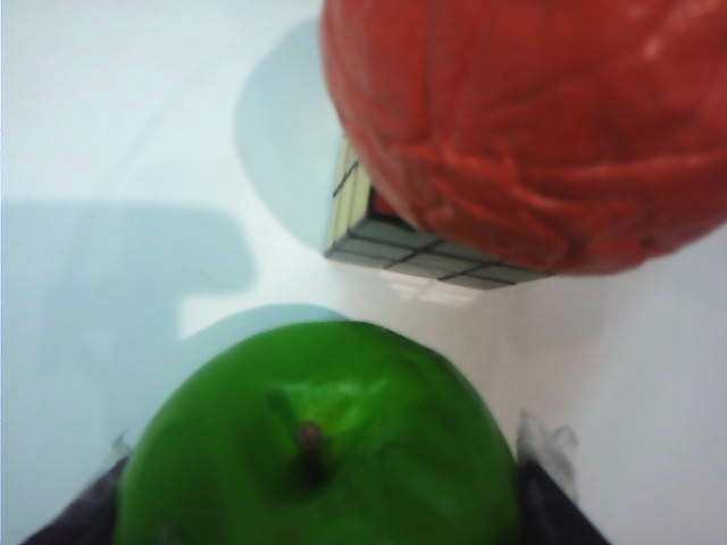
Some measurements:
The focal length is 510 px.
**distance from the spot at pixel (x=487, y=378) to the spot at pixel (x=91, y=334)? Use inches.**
4.7 in

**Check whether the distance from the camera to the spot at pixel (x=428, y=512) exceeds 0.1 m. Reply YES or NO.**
NO

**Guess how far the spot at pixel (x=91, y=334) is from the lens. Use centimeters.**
14.1 cm

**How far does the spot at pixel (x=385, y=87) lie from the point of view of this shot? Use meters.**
0.063 m

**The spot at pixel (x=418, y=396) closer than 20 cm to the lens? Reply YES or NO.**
YES

